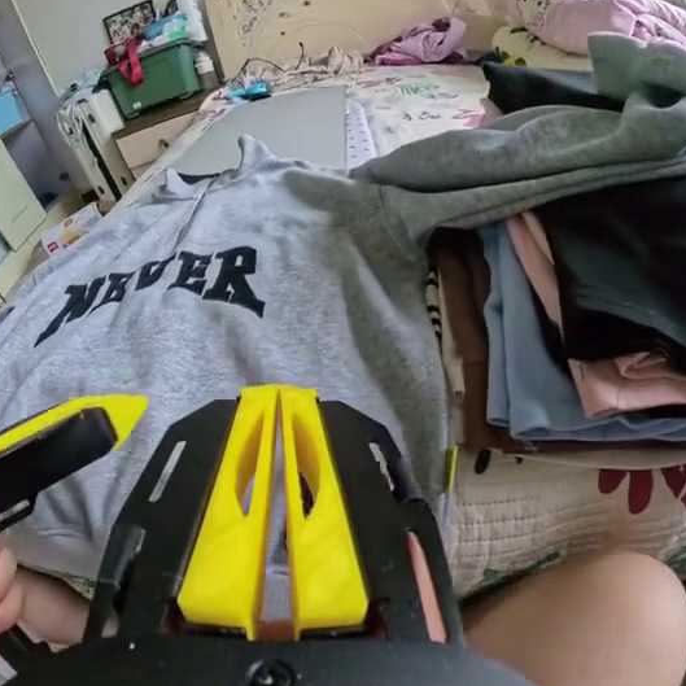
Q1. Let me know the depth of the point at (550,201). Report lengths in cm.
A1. Its depth is about 28.1 cm.

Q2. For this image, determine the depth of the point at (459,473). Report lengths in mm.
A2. Approximately 278 mm.

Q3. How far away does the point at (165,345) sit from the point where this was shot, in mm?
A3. 352 mm or so.

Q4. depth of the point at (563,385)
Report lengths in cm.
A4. Approximately 24.7 cm.

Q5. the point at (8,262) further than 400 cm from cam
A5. nope

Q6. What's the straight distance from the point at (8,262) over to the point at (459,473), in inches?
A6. I get 114.4 in.

